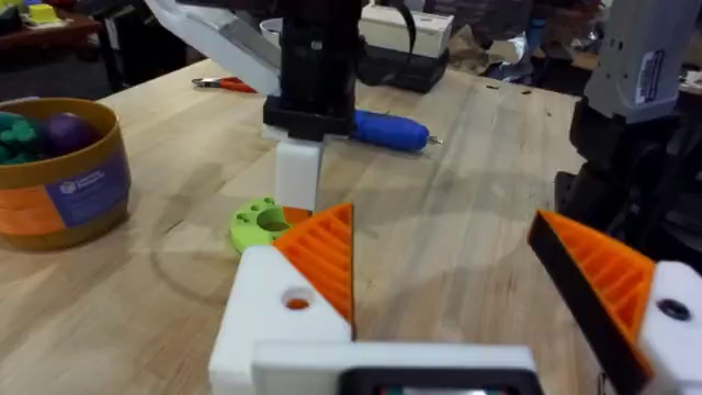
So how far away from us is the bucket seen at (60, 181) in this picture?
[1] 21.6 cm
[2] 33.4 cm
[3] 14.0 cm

[2] 33.4 cm

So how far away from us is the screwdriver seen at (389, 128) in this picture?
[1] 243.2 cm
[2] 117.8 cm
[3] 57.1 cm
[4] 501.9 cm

[3] 57.1 cm

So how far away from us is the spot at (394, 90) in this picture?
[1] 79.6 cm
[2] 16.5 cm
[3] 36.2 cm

[1] 79.6 cm

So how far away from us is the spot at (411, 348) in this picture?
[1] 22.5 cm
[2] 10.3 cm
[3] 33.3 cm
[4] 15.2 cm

[2] 10.3 cm

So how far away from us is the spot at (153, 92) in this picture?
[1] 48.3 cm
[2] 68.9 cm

[2] 68.9 cm

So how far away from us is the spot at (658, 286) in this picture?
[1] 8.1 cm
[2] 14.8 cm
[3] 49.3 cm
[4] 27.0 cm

[2] 14.8 cm

